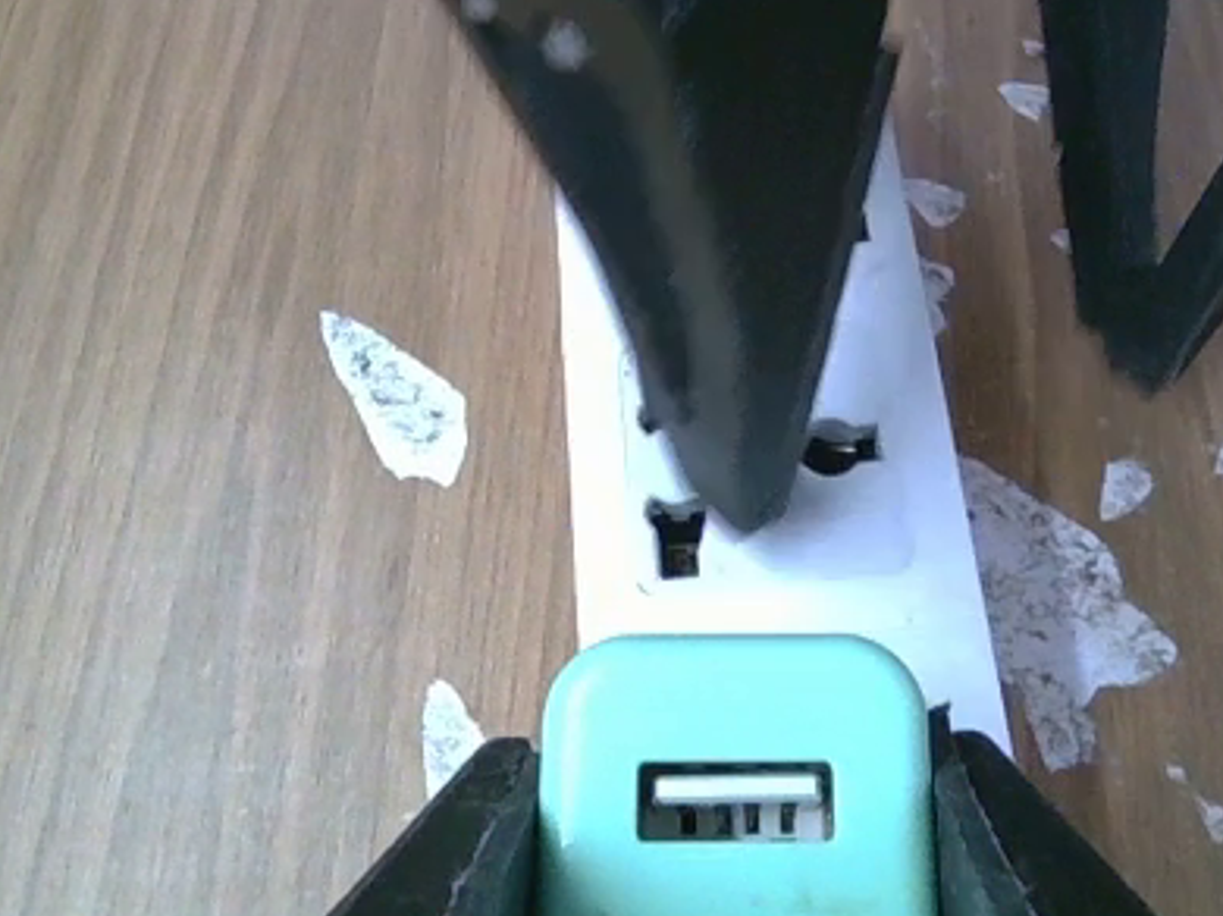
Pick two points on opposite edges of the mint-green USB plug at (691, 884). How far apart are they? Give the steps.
Physical span: about 2.5 cm
Edge pixels: (537, 884), (932, 884)
Apparent span = 932 - 537 = 395 px
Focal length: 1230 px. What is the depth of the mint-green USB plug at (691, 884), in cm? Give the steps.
Distance = focal length * physical span / apparent span = 1230 * 2.5 / 395 = 7.8 cm
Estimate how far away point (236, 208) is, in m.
0.208
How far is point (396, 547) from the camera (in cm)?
18.2
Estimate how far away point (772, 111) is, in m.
0.094
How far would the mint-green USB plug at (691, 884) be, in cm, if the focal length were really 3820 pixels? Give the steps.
Distance = focal length * physical span / apparent span = 3820 * 2.5 / 395 = 24.2 cm
